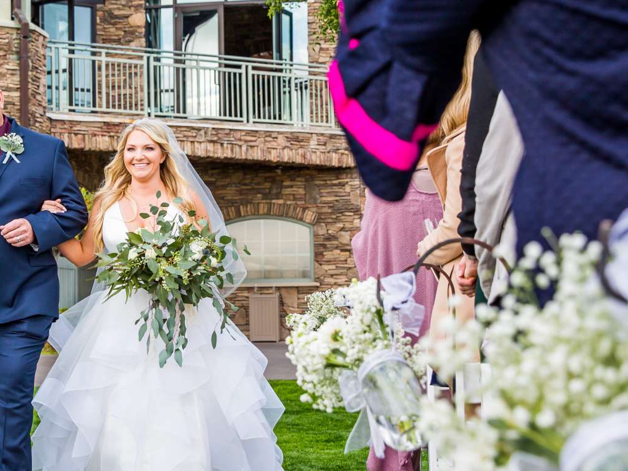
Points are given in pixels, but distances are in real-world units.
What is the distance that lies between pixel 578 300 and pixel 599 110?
1.03ft

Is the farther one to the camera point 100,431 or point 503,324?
point 100,431

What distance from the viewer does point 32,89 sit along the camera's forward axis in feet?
62.6

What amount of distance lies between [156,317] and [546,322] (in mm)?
4760

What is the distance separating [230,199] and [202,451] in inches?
703

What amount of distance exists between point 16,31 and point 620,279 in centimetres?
1832

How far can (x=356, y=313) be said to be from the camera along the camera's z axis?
2072mm

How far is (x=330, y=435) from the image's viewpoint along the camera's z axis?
9.95 metres

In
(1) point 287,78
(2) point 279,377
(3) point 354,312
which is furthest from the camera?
(1) point 287,78

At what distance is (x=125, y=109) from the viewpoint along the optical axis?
69.3 feet

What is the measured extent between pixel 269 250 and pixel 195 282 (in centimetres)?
1782

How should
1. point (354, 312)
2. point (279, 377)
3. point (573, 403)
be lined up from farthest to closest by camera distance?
point (279, 377)
point (354, 312)
point (573, 403)

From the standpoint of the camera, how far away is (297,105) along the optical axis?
2311 centimetres

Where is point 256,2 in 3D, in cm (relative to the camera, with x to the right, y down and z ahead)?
(-114, -456, 2392)

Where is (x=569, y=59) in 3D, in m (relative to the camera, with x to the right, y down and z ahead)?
(0.30, -0.21, 1.51)

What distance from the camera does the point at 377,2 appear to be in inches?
66.9

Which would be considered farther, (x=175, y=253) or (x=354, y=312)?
(x=175, y=253)

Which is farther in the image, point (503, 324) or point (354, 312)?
point (354, 312)

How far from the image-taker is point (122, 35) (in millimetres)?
23237

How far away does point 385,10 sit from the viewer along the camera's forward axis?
65.3 inches

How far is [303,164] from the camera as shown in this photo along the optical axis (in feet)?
75.6

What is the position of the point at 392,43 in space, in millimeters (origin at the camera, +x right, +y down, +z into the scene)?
(101, -254, 1638)

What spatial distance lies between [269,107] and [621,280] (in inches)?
858
